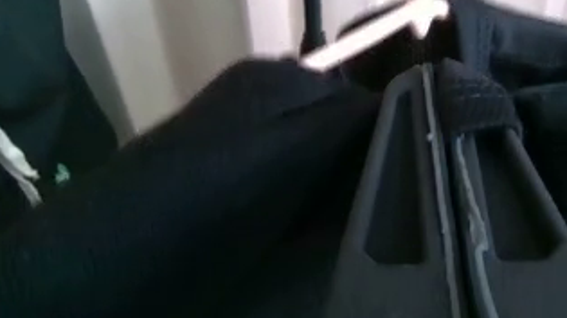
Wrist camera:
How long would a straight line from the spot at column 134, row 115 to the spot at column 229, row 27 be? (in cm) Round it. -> Approx. 19 cm
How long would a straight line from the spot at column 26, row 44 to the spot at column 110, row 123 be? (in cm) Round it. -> Approx. 37 cm
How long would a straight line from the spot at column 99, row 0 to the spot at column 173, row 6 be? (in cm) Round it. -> Approx. 12 cm
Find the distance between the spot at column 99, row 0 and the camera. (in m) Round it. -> Approx. 0.76 m
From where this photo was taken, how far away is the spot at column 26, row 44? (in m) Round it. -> Approx. 0.52 m
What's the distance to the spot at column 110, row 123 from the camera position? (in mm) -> Approx. 889 mm
